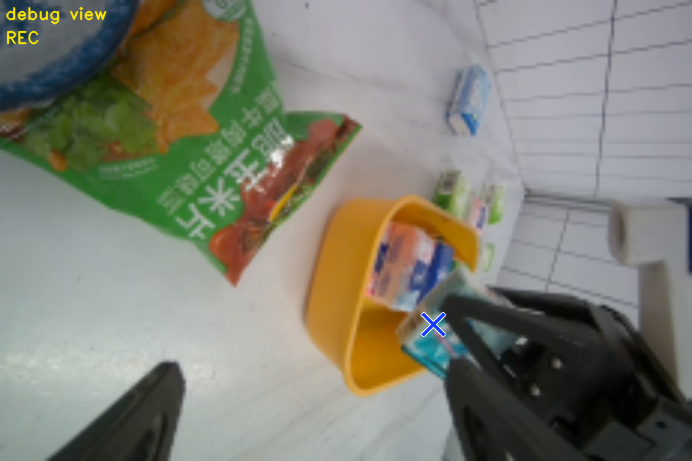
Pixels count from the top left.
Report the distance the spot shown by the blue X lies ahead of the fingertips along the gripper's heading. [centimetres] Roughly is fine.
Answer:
7 centimetres.
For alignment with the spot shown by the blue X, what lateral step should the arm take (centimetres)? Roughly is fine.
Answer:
Right: 8 centimetres.
